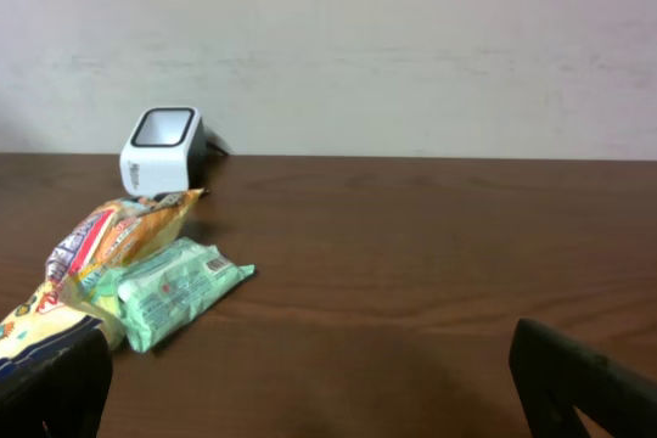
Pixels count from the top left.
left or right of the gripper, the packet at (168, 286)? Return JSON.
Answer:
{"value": "left"}
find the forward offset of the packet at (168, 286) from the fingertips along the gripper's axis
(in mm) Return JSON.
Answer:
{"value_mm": 189}
